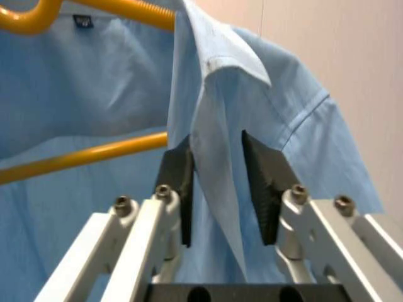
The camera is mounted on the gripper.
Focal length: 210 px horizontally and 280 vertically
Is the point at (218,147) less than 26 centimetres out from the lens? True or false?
True.
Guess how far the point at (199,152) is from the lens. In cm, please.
~11.7 centimetres.
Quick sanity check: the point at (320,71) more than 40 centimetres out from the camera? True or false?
True.
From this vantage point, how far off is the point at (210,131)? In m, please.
~0.118 metres.
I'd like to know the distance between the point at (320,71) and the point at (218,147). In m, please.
~0.509 metres.
